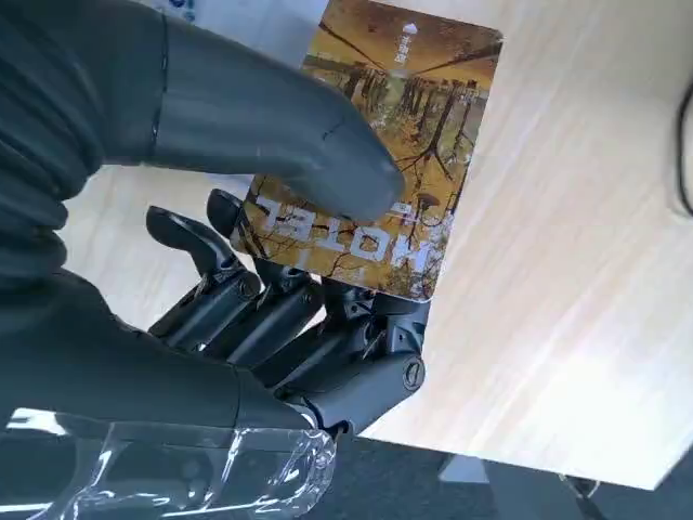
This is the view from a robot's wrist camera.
camera range to the spot at pixel (x=587, y=308) - 31 cm.
the spot at pixel (x=551, y=485) / the spot at pixel (x=520, y=88) distance - 139 cm.
the spot at pixel (x=498, y=337) to the spot at pixel (x=520, y=88) depth separation - 7 cm.
